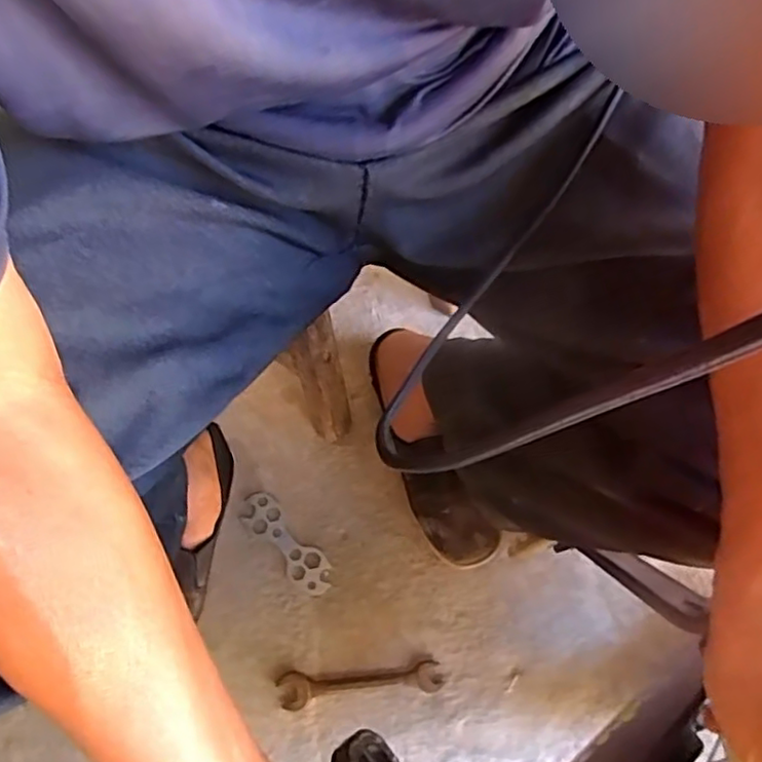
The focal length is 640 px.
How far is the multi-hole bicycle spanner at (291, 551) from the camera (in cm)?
68.2
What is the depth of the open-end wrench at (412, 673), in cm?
63.3
